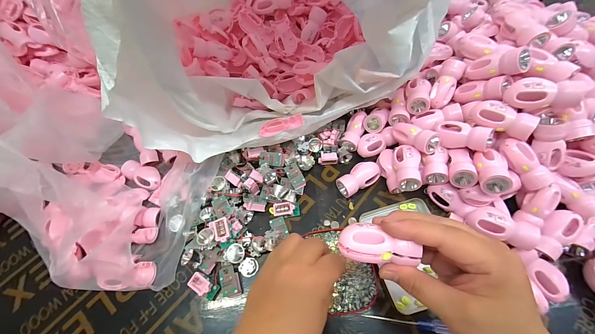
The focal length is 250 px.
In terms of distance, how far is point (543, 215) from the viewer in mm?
308

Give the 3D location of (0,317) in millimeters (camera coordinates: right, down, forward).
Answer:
(-369, 187, 314)

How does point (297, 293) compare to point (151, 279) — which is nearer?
point (297, 293)

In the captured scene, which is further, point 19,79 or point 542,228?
point 19,79

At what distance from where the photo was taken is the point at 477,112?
32.0 centimetres

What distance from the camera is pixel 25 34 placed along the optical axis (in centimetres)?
44.7

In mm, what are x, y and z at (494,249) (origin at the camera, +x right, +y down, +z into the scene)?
(142, 59, 182)

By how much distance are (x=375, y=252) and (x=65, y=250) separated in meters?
0.35

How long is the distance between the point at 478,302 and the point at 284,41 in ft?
1.39

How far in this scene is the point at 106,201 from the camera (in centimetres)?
33.8

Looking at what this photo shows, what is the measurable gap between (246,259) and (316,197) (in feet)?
0.42

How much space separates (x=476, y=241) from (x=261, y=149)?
28.2 cm

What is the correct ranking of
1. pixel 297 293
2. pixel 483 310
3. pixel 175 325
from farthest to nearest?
pixel 175 325
pixel 297 293
pixel 483 310

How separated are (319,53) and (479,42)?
0.742ft

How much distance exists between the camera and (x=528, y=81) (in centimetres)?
29.6

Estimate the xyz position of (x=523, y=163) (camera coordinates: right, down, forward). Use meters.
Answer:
(0.271, -0.004, 0.304)

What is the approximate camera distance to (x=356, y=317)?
0.30 m

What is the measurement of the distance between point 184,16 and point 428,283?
470 millimetres

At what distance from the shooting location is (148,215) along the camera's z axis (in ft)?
1.17

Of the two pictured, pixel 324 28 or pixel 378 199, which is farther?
pixel 324 28

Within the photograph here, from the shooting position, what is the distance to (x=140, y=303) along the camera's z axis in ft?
1.03

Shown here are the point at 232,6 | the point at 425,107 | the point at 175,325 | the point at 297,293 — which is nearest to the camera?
the point at 297,293

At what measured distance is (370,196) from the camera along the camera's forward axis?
372mm
